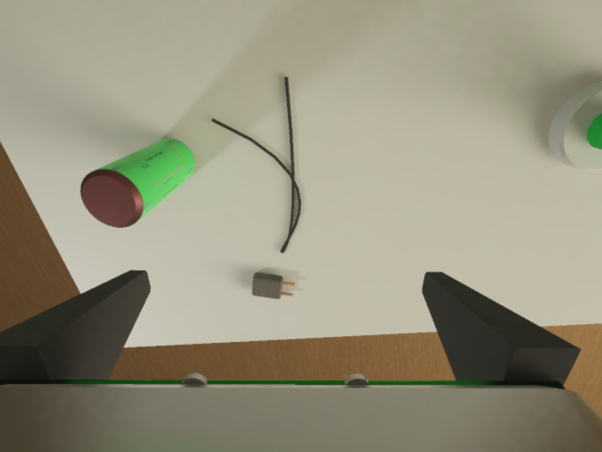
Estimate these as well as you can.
Prompt: Camera-to-can located at (136, 183) range? Report lengths in centimeters.
Response: approx. 26.6 centimetres

Prompt: The charger located at (269, 285) to the can located at (136, 183), how far? Report lengths in centimeters.
Response: approx. 23.2 centimetres

Prompt: How far is the charger located at (269, 285) from where the picture was taken? Report lengths in centimeters.
Response: approx. 44.3 centimetres

Prompt: distance camera the point at (342, 349)
Report lengths in centimeters.
Response: approx. 177.8 centimetres

